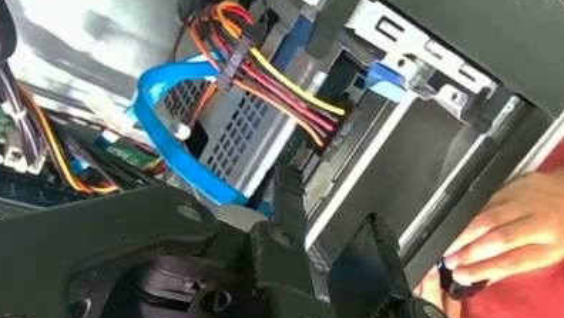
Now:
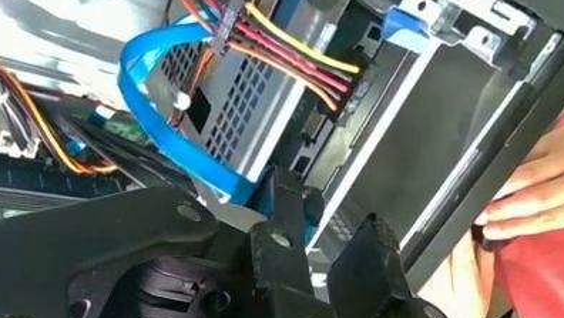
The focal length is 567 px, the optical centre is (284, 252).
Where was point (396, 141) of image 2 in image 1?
[373, 183]
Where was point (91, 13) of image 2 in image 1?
[104, 48]
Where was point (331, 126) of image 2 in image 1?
[317, 160]
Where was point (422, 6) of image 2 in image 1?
[401, 63]
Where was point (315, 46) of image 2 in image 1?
[307, 89]
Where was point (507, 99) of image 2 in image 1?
[472, 149]
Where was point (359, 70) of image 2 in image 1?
[345, 113]
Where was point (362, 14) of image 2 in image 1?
[350, 66]
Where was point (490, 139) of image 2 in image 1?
[456, 183]
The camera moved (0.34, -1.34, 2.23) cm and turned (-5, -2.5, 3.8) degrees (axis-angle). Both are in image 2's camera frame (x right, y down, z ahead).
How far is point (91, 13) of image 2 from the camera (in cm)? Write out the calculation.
Same point in image 1: (104, 48)
Lens distortion: small
Corrected for the turn = (104, 48) rotated by (5, 2.5, -3.8) degrees = (110, 5)
Shift in x = 110 − 91 = 19 px
Pixels from centre = 110 − 284 = -174 px
Depth = (focal length × move right − pixels from centre × move ahead) ÷ shift = (567 × 0.34 − (-174) × 2.23) ÷ 19 = (192.78 − (-388.02)) ÷ 19 = 580.8 ÷ 19 = 30.6 cm
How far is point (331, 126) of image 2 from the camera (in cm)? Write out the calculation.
Same point in image 1: (317, 160)
Lens distortion: small
Corrected for the turn = (317, 160) rotated by (5, 2.5, -3.8) degrees = (335, 105)
Shift in y = 105 − 126 = -21 px
Pixels from centre = 105 − 252 = -147 px
Depth = (focal length × move down − pixels from centre × move ahead) ÷ shift = (567 × (-1.34) − (-147) × 2.23) ÷ (-21) = (-759.78 − (-327.81)) ÷ (-21) = -431.97 ÷ (-21) = 20.6 cm
